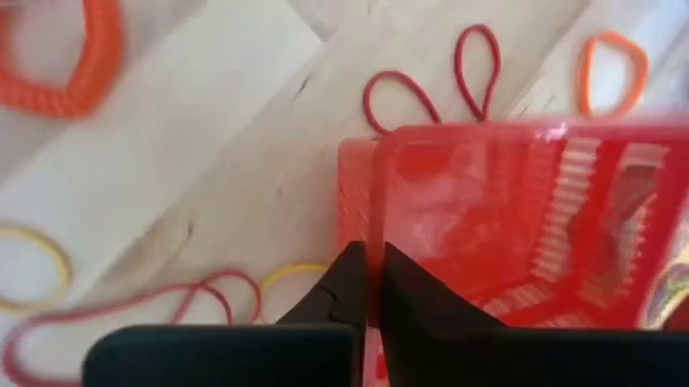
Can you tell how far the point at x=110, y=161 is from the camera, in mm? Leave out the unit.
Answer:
125
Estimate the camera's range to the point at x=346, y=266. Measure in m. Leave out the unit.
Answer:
0.086
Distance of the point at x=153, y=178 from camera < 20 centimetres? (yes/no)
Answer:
Yes
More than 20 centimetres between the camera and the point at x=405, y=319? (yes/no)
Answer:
No
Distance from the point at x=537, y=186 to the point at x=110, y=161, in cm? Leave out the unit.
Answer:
18.1
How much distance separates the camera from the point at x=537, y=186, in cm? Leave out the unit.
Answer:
16.5
